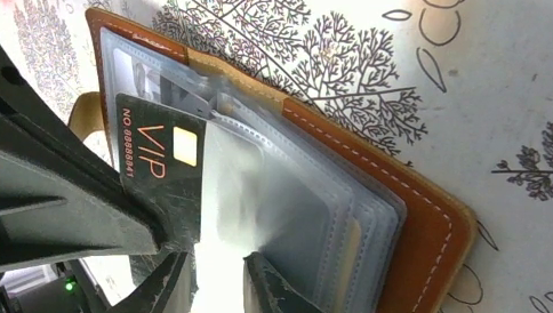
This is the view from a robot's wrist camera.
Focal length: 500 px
the depth at point (59, 247)?
6.9 in
Compute the depth of point (521, 147) in camera coordinates.
3.5 in
how far away is point (343, 274) from the camera in this shot
4.7 in
How far off is point (519, 154) from point (238, 137)?
2.7 in
Camera-wise, point (238, 137) or point (519, 154), which is closer?
point (519, 154)
What depth does the camera see point (247, 133) at?
5.2 in
Point (298, 242): more than 7 in from the lens or not? (yes/no)
no
how far between point (59, 247) and point (298, 242)
3.9 in
